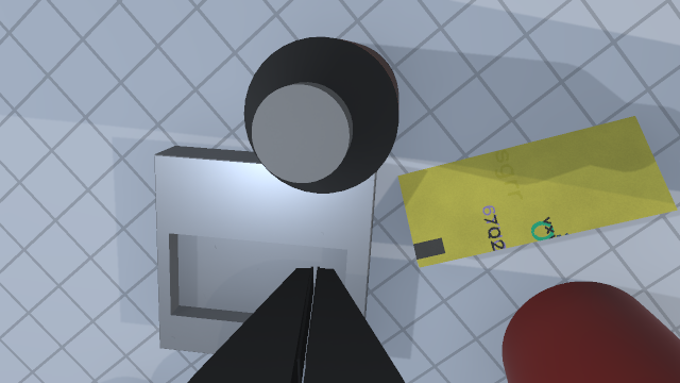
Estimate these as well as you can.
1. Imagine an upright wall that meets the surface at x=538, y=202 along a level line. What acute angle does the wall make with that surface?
~53 degrees
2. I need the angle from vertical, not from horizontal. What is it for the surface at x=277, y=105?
~90 degrees
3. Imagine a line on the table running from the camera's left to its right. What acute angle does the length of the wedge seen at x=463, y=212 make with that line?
~16 degrees
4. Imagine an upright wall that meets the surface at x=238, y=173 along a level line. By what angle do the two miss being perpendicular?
~0 degrees
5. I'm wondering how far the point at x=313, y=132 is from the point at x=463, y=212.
~154 millimetres
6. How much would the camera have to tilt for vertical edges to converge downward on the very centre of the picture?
~15 degrees
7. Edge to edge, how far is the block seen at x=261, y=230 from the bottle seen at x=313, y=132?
~5 millimetres
